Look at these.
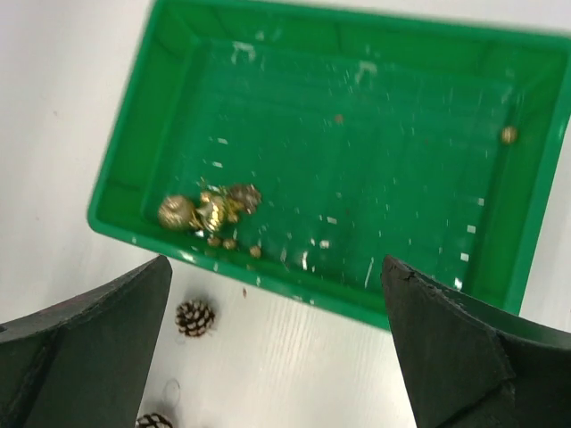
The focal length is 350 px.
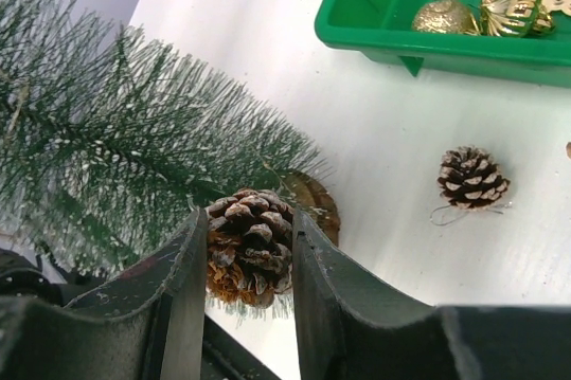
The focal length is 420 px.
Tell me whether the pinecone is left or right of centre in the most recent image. right
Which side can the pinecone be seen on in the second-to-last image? left
